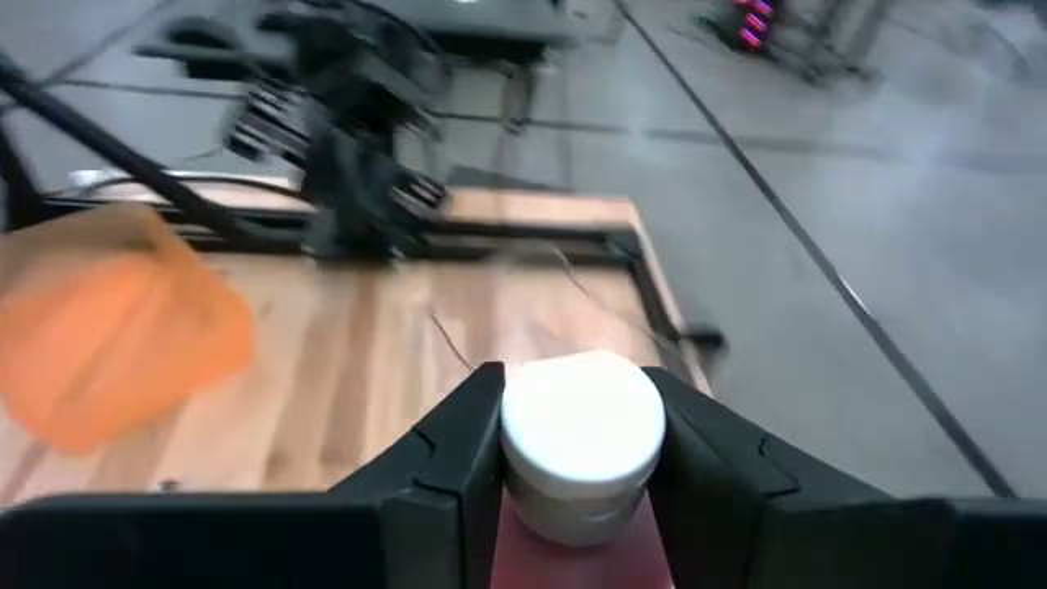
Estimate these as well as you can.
- is the white cap over 37 mm wide
Yes or no?
- No.
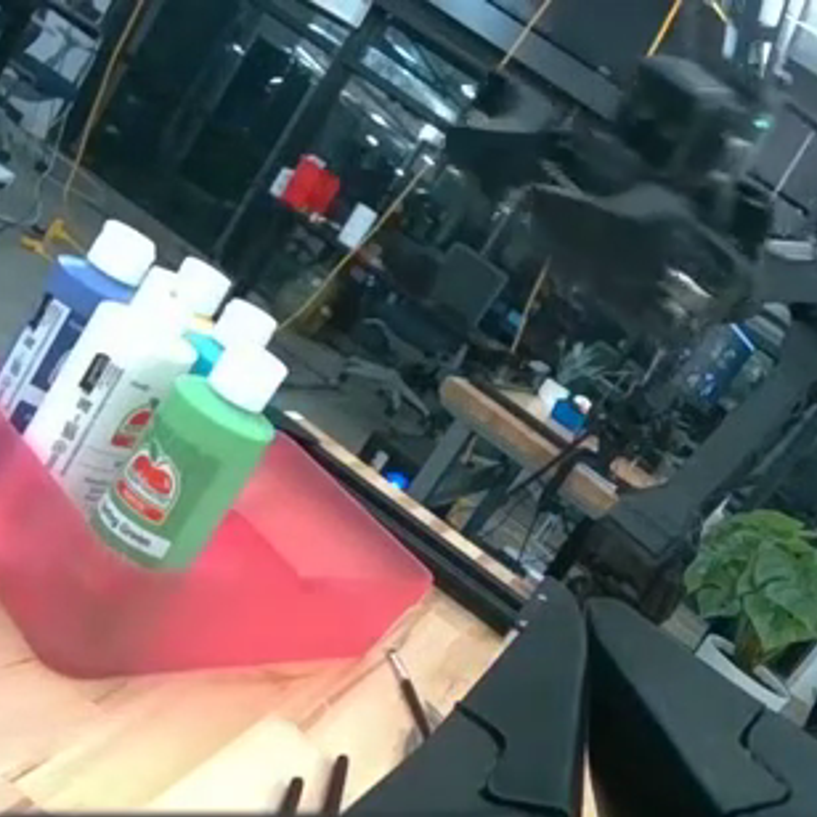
- is the green bottle located at (194, 460) over 70 mm wide
Yes or no?
- No.
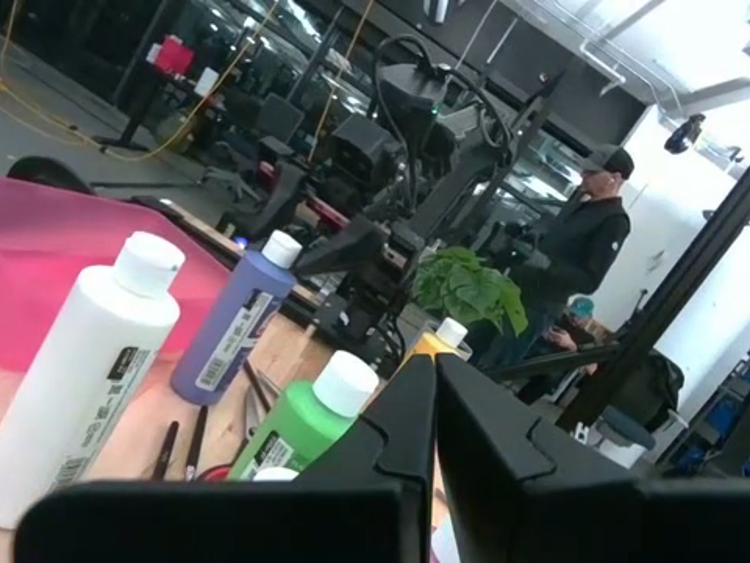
- is the white bottle located at (117, 315) over 90 mm wide
Yes or no?
- No.
